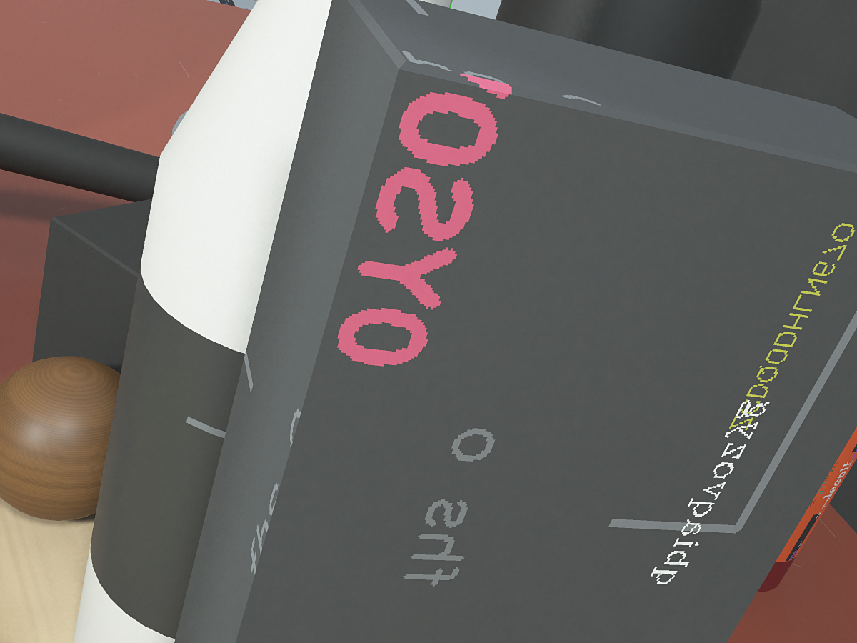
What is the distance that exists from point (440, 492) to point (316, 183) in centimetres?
4.4

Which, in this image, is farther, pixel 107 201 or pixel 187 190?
pixel 107 201

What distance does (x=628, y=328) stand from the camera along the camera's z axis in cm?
12.6

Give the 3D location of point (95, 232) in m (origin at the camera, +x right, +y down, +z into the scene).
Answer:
(-0.104, -0.028, 0.309)

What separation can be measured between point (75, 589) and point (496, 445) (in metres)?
0.185

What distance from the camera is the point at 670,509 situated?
14.7cm

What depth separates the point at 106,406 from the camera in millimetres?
274

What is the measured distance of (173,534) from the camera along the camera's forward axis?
0.204m

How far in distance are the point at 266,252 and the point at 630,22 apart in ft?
0.489

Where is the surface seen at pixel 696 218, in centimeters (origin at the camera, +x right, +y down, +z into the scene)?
(3.2, -1.3, 12.0)

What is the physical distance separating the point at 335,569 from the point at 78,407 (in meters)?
0.158

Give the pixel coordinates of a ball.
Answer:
(56, 436)

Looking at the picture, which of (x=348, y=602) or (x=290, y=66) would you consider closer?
(x=348, y=602)

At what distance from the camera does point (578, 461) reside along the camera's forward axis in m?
0.137

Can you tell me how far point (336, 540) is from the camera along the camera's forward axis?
0.435 ft

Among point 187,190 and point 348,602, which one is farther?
point 187,190

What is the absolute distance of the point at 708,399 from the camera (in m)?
0.137

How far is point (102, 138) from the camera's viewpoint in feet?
1.804
